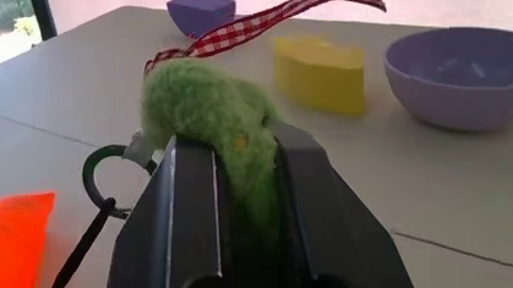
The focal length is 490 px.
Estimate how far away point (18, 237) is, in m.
0.33
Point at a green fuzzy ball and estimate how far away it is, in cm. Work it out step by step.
Position in the image: (212, 108)
Endpoints: (178, 59), (276, 256)
Apparent size = √((276 − 178)² + (256 − 59)²) = 220 px
Actual size ≈ 3.7 cm
Distance = focal length × actual size / apparent size = 490 × 3.7 / 220 = 8.2 cm
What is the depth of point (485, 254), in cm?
29.2
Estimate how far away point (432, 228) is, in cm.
31.9
